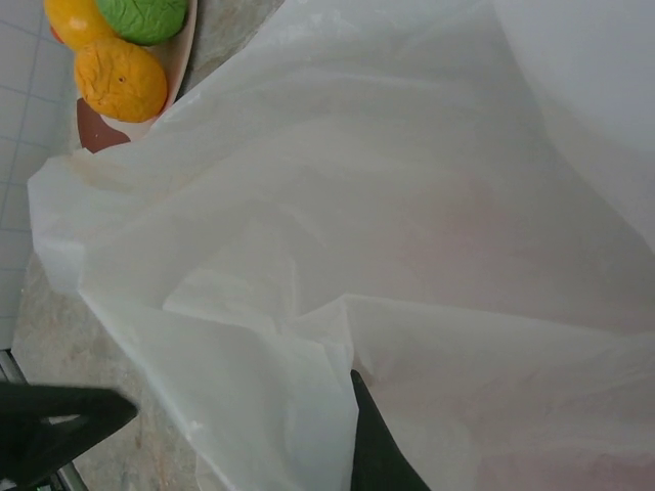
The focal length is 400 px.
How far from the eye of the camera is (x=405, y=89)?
21.3cm

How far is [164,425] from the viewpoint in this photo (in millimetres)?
327

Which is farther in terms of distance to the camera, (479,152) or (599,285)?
(479,152)

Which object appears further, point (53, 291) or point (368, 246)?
point (53, 291)

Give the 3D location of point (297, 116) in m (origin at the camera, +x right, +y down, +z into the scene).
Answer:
(-0.019, -0.073, 0.226)

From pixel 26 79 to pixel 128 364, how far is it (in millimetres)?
481

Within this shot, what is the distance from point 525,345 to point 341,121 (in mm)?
146

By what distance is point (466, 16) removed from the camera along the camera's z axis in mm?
194

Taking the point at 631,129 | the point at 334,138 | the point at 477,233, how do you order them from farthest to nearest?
the point at 334,138 > the point at 477,233 > the point at 631,129

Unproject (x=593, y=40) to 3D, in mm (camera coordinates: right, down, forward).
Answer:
(112, -88, 169)

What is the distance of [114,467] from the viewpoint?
14.70 inches

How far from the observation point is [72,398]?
12.5cm

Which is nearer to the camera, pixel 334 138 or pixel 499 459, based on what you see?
pixel 499 459

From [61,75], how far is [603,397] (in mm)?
759

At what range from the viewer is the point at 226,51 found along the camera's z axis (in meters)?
0.319

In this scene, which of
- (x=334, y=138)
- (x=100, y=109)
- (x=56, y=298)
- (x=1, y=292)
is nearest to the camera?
(x=334, y=138)

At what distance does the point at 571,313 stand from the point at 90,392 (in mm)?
180

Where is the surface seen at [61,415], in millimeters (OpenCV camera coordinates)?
(-89, 56, 130)

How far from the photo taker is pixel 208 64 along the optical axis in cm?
33.3

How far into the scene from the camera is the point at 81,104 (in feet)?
1.596

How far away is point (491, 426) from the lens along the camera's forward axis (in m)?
0.176

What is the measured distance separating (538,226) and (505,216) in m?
0.015

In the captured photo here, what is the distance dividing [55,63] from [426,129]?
644 mm
